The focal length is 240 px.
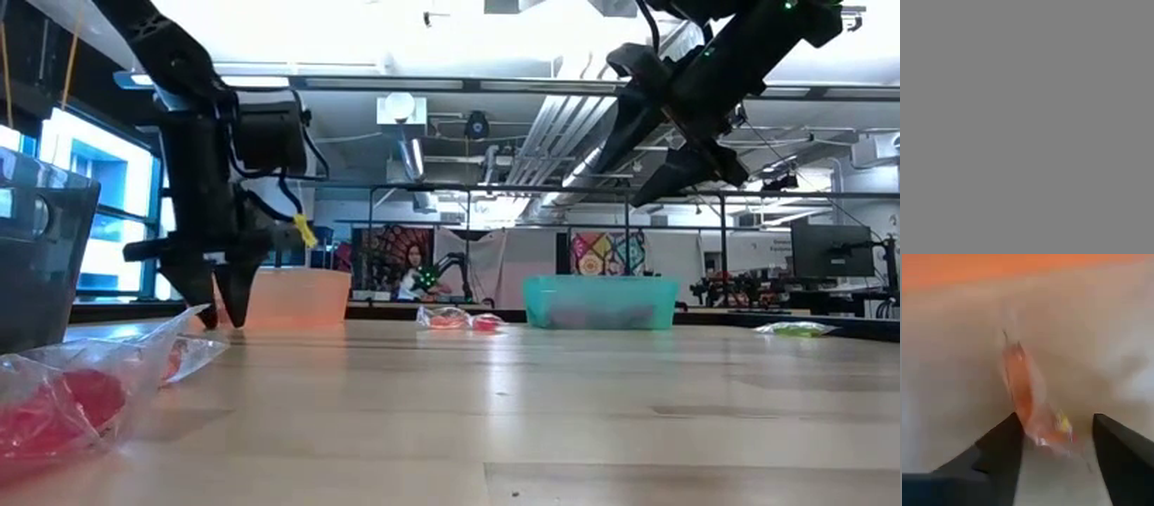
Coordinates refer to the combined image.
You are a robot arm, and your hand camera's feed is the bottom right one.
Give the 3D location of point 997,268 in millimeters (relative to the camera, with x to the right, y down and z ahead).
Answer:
(-12, -47, 102)

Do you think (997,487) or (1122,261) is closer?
(997,487)

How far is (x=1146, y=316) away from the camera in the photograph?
10.5 centimetres

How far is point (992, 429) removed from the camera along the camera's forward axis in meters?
0.086

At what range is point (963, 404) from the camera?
107 mm

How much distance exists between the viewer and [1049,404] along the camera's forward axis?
4.18 inches

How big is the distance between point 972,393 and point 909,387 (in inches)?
1.07

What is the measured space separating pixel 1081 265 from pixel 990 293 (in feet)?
0.134

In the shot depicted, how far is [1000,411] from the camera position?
0.351 feet

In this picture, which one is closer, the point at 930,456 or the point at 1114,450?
the point at 1114,450

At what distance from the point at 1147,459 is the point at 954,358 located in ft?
0.272

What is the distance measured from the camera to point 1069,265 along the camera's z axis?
10.3 cm

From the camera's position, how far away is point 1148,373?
108mm

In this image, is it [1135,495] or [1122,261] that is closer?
[1135,495]

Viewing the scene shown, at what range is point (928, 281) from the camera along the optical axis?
0.102 metres

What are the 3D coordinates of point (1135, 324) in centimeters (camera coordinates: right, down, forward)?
(4.8, -2.5, 10.6)

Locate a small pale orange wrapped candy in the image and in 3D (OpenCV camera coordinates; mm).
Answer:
[1032, 405], at (2, 11, 103)

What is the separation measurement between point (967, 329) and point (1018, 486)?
75mm
